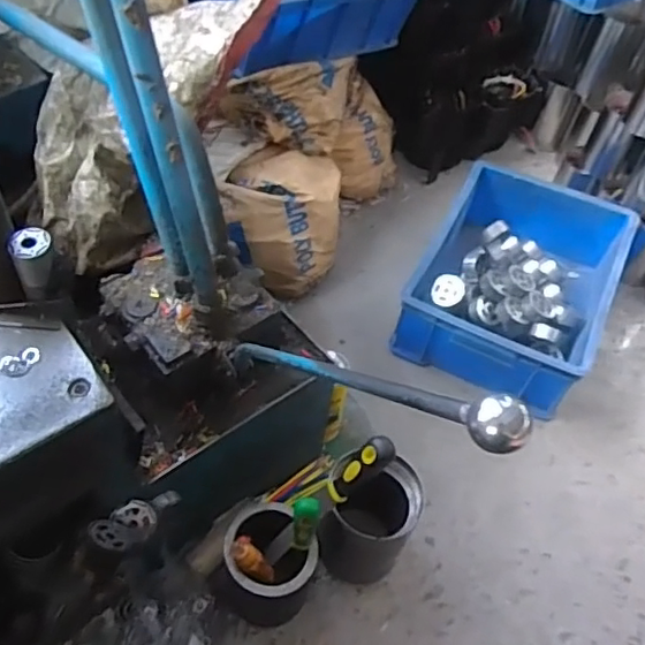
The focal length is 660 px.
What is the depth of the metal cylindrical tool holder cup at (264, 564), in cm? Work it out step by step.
Opposite edges: (264, 500), (264, 628)
True span ≈ 16.4 cm
Span in the image = 628 - 500 = 128 px
Depth = focal length · true span / span in the image = 660 · 16.4 / 128 = 84.6 cm
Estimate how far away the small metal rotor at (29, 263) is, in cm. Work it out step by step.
Opposite edges: (25, 227), (45, 299)
True span ≈ 7.2 cm
Span in the image = √((45 - 25)² + (299 - 227)²) = 75 px
Depth = focal length · true span / span in the image = 660 · 7.2 / 75 = 63.4 cm
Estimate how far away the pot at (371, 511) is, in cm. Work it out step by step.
Opposite edges: (327, 573), (420, 480)
True span ≈ 16.4 cm
Span in the image = √((420 - 327)² + (573 - 480)²) = 132 px
Depth = focal length · true span / span in the image = 660 · 16.4 / 132 = 82.0 cm
